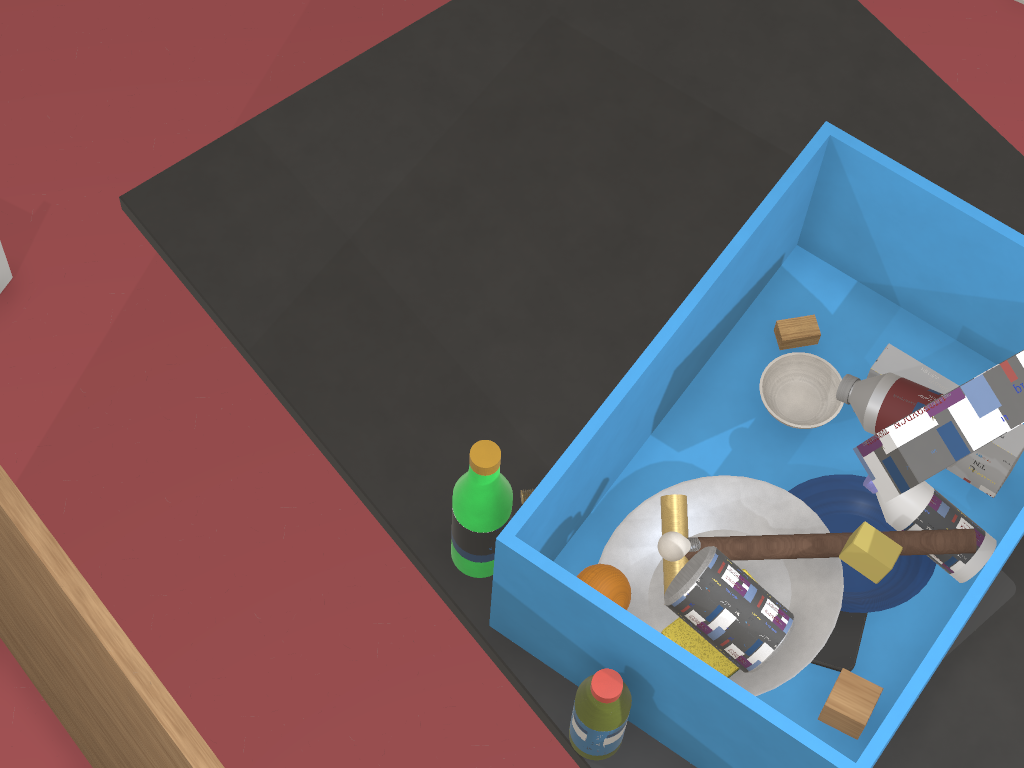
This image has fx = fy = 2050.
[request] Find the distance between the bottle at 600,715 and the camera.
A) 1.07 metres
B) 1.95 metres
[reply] B) 1.95 metres
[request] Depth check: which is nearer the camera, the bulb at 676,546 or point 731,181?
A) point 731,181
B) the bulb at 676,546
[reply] B) the bulb at 676,546
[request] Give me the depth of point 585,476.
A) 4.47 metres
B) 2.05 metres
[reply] B) 2.05 metres
